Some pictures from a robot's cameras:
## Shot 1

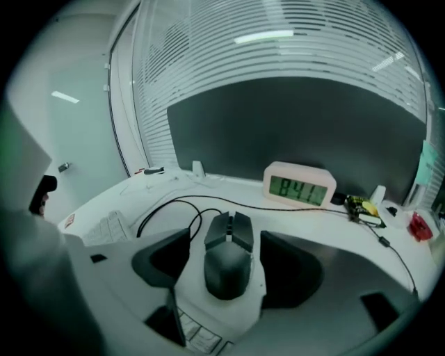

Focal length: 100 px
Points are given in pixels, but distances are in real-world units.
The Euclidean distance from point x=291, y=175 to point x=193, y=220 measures 20.1 centimetres.
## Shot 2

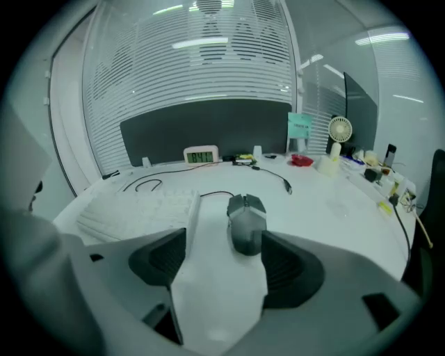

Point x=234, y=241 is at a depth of 12.6 centimetres.
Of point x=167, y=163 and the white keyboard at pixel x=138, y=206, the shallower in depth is the white keyboard at pixel x=138, y=206.
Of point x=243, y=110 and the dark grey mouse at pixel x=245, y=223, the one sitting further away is point x=243, y=110.
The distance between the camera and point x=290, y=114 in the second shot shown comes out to 38.1 centimetres.
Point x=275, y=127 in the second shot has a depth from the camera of 41.2 centimetres.
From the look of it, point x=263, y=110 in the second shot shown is 37.6 centimetres from the camera.
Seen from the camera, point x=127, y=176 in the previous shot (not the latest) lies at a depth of 112.0 centimetres.
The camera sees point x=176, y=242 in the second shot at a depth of 7.0 centimetres.
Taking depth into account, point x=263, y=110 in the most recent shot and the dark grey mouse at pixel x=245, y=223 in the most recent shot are 44.5 centimetres apart.
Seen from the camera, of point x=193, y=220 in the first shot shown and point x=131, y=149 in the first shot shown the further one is point x=131, y=149 in the first shot shown.
